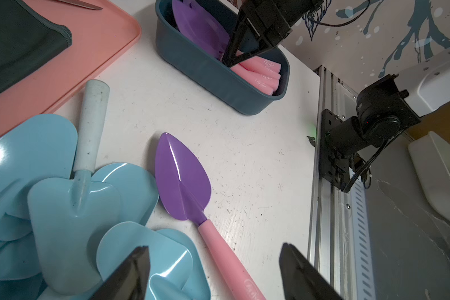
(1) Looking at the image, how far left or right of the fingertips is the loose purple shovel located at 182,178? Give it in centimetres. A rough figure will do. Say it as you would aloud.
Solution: Left: four centimetres
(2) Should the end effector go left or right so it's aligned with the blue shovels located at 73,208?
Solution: Left
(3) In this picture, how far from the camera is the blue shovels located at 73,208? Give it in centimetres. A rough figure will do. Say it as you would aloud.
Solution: Seventeen centimetres
